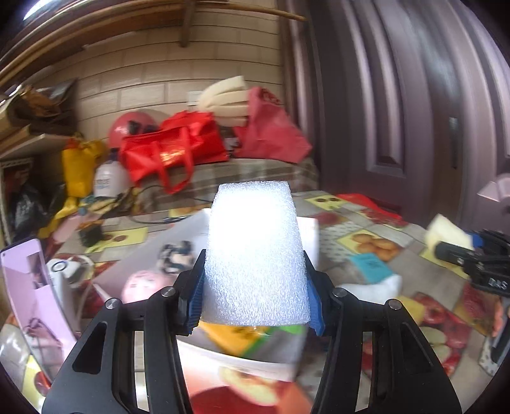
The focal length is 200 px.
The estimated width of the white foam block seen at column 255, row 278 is five centimetres.
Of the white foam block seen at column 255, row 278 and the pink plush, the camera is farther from the pink plush.
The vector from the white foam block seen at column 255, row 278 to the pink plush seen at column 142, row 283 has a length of seventeen centimetres.
